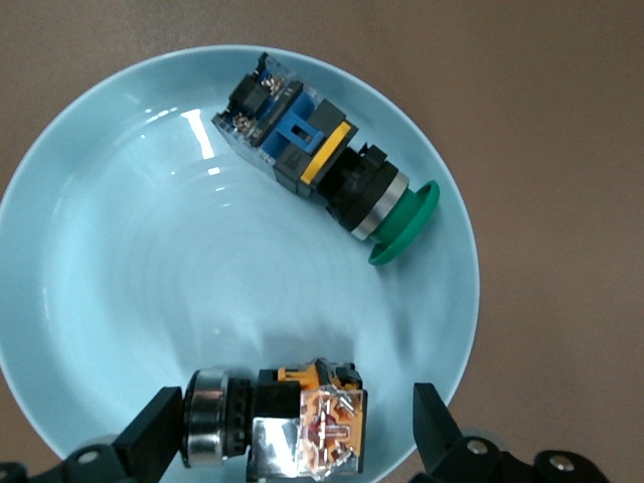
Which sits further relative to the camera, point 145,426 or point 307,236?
point 307,236

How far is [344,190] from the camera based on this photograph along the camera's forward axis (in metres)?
0.134

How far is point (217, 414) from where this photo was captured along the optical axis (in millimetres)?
137

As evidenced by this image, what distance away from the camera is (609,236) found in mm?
172

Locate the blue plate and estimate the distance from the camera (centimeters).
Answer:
[90,331], 16.2 centimeters

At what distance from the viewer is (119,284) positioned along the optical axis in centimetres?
16.2

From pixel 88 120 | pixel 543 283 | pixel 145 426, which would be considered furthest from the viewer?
pixel 543 283

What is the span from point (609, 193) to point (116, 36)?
220mm

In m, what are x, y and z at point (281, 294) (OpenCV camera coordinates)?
(-0.019, 0.021, 0.166)

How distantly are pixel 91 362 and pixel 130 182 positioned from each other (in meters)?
0.078

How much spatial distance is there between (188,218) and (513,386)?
161 mm

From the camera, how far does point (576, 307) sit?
173 millimetres

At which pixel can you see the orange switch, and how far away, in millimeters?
(276, 429), 137 millimeters

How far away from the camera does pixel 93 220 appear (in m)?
0.159

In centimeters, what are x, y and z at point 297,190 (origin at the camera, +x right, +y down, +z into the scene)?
(-1.1, -2.1, 14.9)

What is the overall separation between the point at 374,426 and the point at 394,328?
43 mm

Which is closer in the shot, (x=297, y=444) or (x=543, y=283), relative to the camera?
(x=297, y=444)

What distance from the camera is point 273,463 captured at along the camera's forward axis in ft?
0.447

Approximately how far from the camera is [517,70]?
0.165 metres
